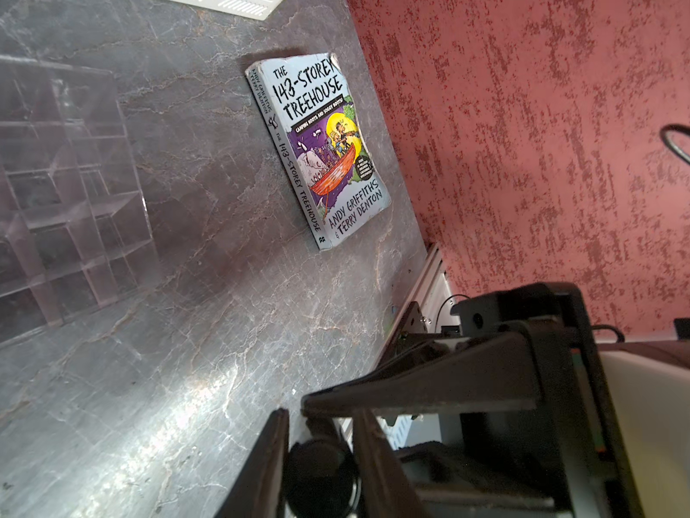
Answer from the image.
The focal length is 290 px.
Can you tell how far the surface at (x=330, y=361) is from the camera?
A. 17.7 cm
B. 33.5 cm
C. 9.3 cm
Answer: B.
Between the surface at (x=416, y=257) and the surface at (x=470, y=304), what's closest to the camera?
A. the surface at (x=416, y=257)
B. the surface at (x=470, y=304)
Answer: B.
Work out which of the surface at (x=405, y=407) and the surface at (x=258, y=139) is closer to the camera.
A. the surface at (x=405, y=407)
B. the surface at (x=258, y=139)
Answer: A.
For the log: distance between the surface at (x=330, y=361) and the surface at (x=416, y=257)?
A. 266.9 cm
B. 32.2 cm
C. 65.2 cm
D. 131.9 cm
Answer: B.
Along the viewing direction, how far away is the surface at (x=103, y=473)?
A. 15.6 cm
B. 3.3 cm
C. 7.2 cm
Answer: A.
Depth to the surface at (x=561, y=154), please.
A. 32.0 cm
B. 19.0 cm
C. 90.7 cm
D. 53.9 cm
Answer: D.
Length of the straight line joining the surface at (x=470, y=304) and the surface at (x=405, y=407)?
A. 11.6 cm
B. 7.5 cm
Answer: B.
